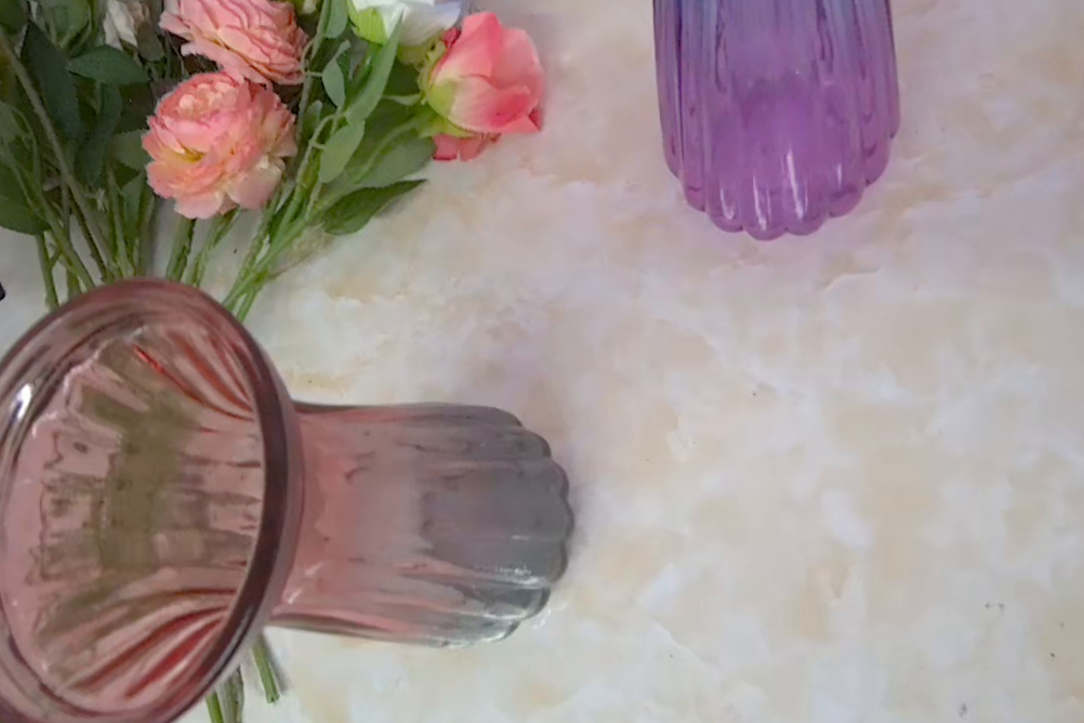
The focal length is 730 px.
Q1. Would shifting the peach-pink bloom seen at [487, 71] a little to the left in the picture bring it closer to the pink vase seen at [170, 509] there?
A1. yes

Q2. If you average the pixel positions of the peach-pink bloom seen at [487, 71] and the pink vase seen at [170, 509], is the result to the right or left of the pink vase seen at [170, 509]?
A2. right

Q3. Which of the pink vase seen at [170, 509] or the peach-pink bloom seen at [487, 71] sits with a smaller gap to the image's lower border?
A3. the pink vase

Q4. Subtracting the camera distance of the pink vase seen at [170, 509] from that of the peach-pink rose seen at [221, 134], is the result positive or negative?
A4. positive

